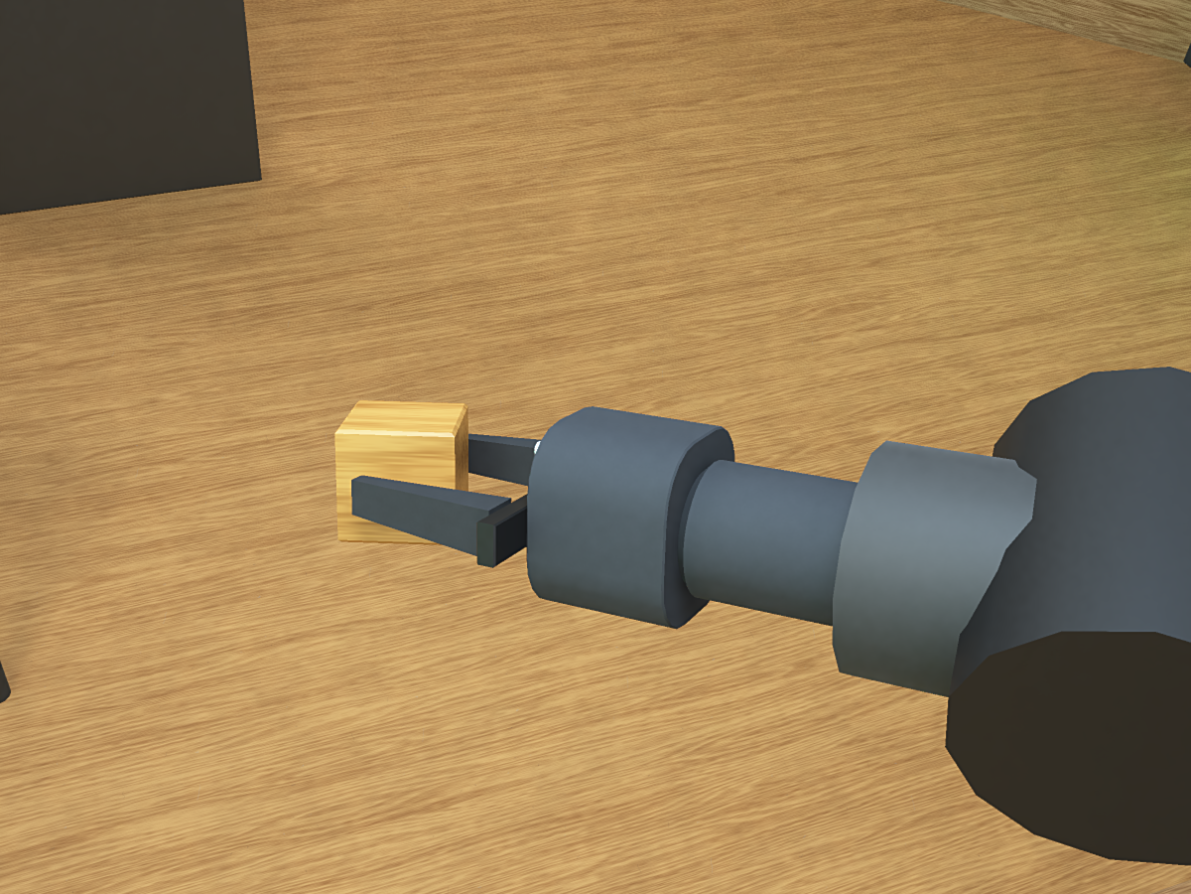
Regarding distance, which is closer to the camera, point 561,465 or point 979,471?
point 979,471

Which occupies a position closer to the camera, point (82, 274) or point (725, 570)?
point (725, 570)

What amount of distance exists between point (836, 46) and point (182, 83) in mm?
1291

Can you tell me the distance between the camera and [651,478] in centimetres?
38.1

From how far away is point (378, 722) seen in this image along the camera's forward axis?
1.559 metres

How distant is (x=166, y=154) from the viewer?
85.70 inches

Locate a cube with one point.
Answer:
(398, 456)

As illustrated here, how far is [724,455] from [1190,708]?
0.151 metres

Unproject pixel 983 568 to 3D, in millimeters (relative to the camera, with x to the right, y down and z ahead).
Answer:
(94, 29, 338)

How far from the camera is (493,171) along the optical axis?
2.346 metres

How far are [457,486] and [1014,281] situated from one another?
77.38 inches

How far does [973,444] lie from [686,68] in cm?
104.6

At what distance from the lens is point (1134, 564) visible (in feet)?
1.018

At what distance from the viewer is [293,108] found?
2.432 m

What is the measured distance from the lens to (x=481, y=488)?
182.6 cm

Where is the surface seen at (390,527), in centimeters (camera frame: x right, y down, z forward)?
(-6.3, 2.5, 43.3)

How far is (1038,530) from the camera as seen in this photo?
1.096 feet

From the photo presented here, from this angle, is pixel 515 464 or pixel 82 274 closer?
pixel 515 464
